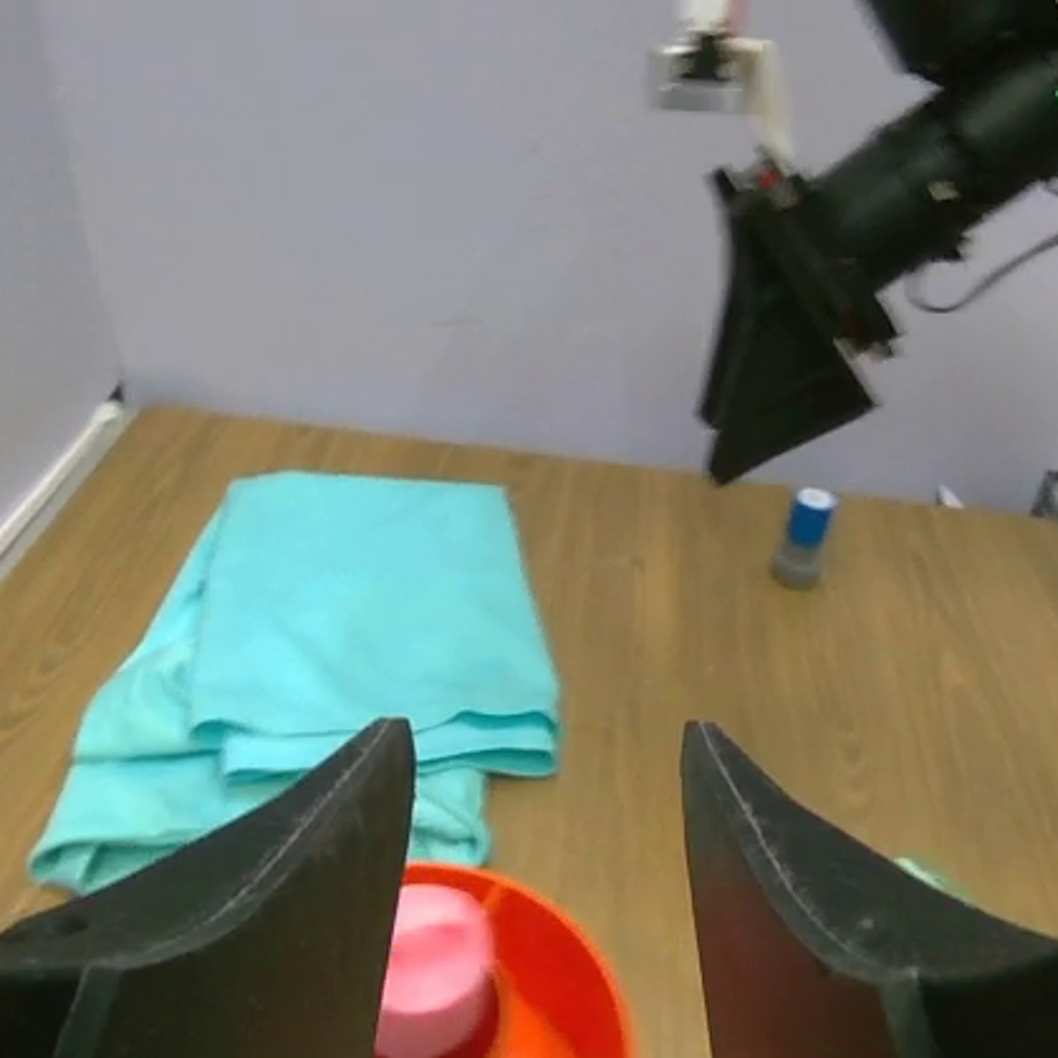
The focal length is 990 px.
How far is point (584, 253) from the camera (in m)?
0.70
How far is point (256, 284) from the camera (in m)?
0.73
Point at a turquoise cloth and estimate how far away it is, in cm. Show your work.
Pixel: (337, 604)
Edge pixels: (101, 688), (547, 656)
Apparent size = √((547 − 101)² + (688 − 656)²) = 447 px
Physical size ≈ 23.7 cm
Distance from the camera = focal length × physical size / apparent size = 990 × 23.7 / 447 = 52.5 cm
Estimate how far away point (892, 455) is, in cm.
78.4
